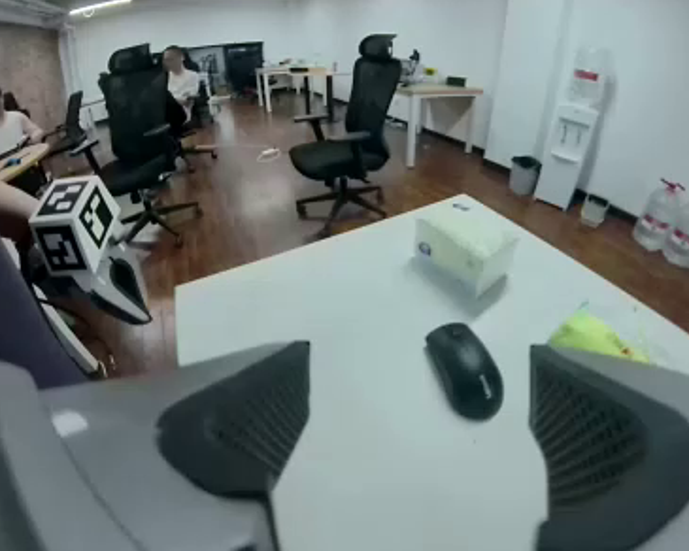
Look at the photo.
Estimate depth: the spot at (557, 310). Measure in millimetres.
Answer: Roughly 349 mm.
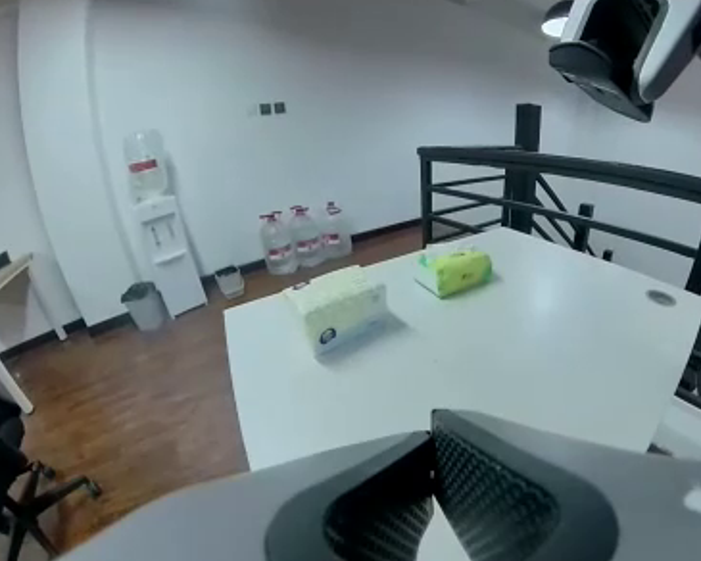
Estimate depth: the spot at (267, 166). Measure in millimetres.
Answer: Roughly 2428 mm.
